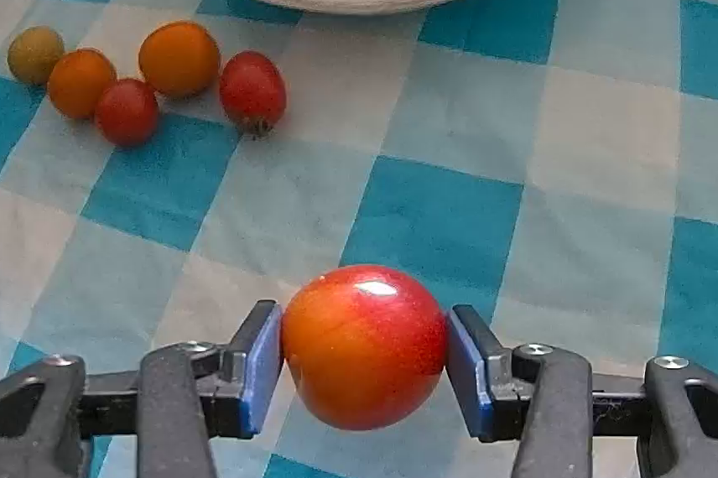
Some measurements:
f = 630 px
the red-orange round fruit @ x=365, y=331 width ... 35 mm
more remote of the orange fruit @ x=179, y=59 and the red-orange round fruit @ x=365, y=331 ... the orange fruit
